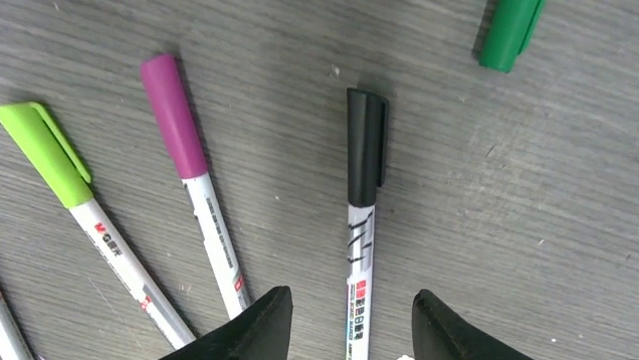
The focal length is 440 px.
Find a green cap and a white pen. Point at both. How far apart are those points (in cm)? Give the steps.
Green cap: at (26, 121), depth ≈ 15.4 cm
White pen: at (367, 104), depth ≈ 14.4 cm
Difference in the image plane ≈ 12.2 cm
Depth difference = 15.4 - 14.4 = 1.0 cm
Total distance = sqrt(difference in the image plane^2 + depth difference^2) = sqrt(12.2^2 + 1.0^2) = 12.2 cm
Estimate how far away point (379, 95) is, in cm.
15.2
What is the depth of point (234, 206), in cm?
17.4
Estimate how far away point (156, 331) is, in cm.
20.6
